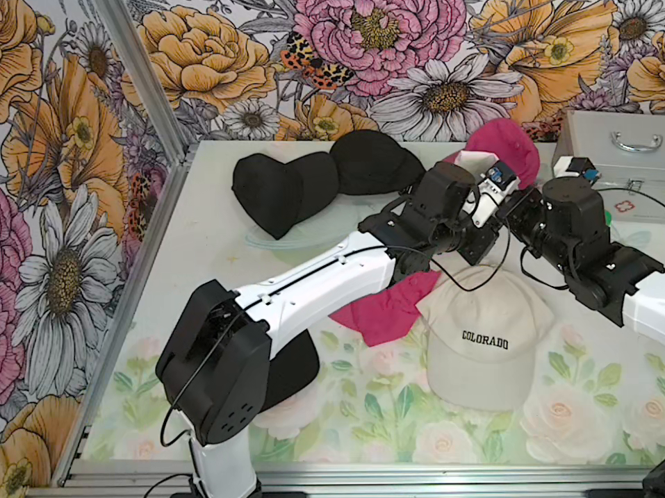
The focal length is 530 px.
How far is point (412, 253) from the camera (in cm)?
62.0
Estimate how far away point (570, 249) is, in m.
0.615
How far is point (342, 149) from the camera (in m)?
1.235
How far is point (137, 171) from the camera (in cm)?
111.0
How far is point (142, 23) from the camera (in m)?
1.033
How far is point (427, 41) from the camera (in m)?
1.064
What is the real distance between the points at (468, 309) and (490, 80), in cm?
50.5
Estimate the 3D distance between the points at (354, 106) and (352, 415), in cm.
65.3
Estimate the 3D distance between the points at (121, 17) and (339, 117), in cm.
46.8
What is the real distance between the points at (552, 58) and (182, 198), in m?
0.842
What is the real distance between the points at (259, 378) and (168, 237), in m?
0.707
